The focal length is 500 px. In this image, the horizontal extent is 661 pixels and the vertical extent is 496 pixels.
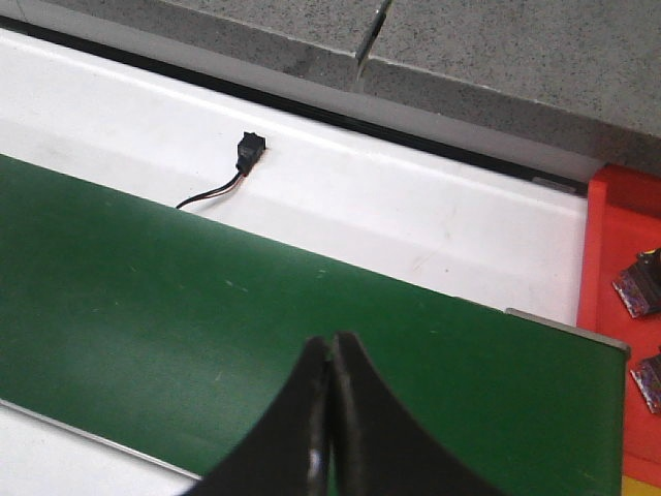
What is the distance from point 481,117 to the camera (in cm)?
41.0

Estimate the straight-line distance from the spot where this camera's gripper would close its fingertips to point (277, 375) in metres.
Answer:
0.19

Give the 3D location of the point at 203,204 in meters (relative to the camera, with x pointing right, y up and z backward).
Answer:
(-0.111, 0.028, -0.433)

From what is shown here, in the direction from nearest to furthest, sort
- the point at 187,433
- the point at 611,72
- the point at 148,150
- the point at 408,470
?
the point at 408,470 → the point at 187,433 → the point at 611,72 → the point at 148,150

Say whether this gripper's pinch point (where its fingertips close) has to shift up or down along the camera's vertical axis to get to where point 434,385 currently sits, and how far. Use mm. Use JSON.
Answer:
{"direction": "down", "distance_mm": 54}

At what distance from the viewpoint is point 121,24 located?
0.47 meters

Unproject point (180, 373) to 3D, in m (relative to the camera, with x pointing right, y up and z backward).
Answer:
(-0.089, -0.078, -0.292)

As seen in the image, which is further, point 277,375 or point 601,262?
point 601,262

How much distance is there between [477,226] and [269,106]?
0.752 ft

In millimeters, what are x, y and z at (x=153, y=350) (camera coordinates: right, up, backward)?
(-106, -67, -298)

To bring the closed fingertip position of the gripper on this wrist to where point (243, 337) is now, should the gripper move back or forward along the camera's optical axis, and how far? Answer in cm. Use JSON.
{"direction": "forward", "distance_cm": 18.8}

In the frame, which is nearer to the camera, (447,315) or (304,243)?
(447,315)

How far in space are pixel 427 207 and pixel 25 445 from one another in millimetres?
342

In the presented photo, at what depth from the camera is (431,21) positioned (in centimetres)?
42.5

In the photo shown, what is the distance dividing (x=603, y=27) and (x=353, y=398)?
45.9 cm

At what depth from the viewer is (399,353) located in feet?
0.99

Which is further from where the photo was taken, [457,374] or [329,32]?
[329,32]

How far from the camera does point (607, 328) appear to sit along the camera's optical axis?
38.8cm

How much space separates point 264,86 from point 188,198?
13.8cm

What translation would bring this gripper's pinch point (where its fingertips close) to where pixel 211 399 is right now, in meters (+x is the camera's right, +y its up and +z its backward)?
(-0.070, -0.059, -0.168)

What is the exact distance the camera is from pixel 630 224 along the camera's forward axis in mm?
437

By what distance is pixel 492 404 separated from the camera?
0.952 ft

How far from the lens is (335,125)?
0.49m

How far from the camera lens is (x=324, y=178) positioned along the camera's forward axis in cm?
45.2

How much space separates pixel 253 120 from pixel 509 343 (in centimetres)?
31.0

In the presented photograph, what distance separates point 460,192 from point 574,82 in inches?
4.81

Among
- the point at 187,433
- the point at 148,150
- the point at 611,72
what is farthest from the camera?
the point at 148,150
